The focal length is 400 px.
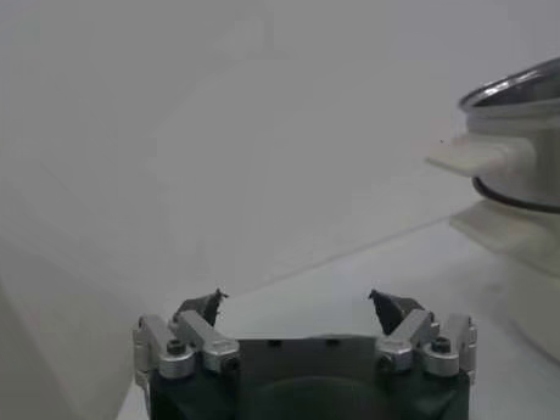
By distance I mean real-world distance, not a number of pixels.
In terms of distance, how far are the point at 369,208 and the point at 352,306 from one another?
0.630ft

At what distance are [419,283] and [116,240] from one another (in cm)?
44.8

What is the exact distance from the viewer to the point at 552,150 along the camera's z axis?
0.812ft

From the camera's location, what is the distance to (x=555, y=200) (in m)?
0.258

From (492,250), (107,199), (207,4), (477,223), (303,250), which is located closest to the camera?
(492,250)

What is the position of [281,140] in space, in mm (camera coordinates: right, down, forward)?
(3, -105, 608)

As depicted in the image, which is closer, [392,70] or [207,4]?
[207,4]

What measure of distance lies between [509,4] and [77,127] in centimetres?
66.5

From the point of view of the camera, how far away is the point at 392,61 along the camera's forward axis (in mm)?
598

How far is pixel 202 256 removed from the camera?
0.642 m

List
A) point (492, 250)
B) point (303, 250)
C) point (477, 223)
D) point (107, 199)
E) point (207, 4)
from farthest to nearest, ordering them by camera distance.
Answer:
1. point (303, 250)
2. point (107, 199)
3. point (207, 4)
4. point (477, 223)
5. point (492, 250)

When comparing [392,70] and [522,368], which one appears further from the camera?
[392,70]

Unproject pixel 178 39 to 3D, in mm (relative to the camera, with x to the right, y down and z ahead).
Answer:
(-142, -238, 555)

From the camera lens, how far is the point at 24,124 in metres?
0.558

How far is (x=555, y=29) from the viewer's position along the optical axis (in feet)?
2.013

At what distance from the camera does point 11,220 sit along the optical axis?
59.0 cm

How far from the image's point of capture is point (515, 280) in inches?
13.57

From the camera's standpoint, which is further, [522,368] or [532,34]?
[532,34]

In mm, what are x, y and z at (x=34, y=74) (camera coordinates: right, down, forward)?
(-339, -186, 543)

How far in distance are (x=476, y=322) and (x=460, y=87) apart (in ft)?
1.238

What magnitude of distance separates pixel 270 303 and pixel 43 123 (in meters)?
0.416

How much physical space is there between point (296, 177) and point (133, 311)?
0.344m

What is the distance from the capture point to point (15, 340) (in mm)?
642
